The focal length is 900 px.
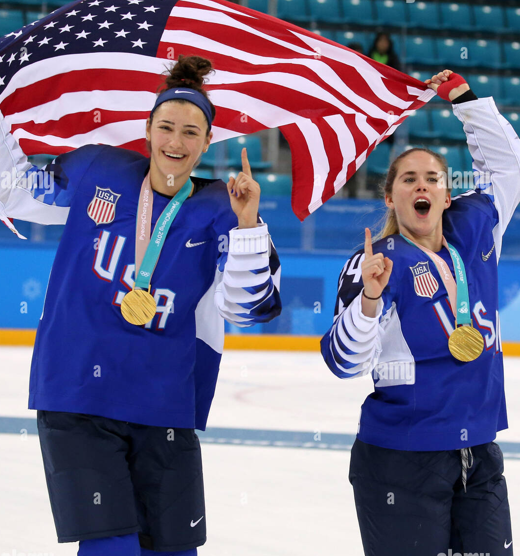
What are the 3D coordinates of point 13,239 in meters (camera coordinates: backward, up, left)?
(-8.92, 0.38, 2.46)

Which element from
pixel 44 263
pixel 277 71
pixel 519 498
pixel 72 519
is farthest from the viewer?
pixel 44 263

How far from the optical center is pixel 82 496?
2.28m

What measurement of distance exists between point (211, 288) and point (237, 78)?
1.18m

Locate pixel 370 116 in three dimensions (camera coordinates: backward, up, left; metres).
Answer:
(-3.48, 0.62, -0.42)

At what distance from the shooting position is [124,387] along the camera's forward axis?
7.75 ft

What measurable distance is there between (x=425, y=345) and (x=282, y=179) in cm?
781

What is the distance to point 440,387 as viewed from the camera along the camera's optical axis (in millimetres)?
2424

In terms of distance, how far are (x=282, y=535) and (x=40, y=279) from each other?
19.0 ft

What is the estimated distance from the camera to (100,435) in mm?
2334

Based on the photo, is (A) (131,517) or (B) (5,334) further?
(B) (5,334)

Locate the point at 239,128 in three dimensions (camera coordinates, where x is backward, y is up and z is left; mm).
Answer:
(-3315, 550, 76)

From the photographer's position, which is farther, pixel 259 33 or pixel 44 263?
pixel 44 263

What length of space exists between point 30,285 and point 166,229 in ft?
23.0

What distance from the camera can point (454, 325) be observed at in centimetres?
248

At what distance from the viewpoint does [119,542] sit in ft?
7.44

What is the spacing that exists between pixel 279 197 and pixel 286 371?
1.90 m

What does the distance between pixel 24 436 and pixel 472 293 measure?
3.73m

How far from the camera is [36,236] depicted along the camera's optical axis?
900 cm

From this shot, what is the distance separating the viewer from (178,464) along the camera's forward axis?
95.7 inches

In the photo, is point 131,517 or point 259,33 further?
point 259,33

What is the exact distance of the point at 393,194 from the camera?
8.84 feet

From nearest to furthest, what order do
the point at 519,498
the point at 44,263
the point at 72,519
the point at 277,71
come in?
the point at 72,519 → the point at 277,71 → the point at 519,498 → the point at 44,263
